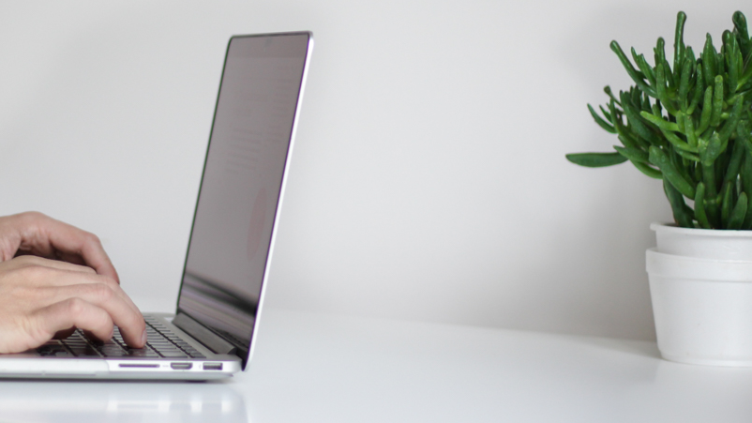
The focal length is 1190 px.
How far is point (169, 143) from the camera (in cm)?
102.8
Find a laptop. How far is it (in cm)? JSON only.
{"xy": [212, 242], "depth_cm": 81.3}
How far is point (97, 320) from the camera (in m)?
0.687
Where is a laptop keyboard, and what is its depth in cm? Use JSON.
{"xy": [121, 350], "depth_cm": 70.3}
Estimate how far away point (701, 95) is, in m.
0.753
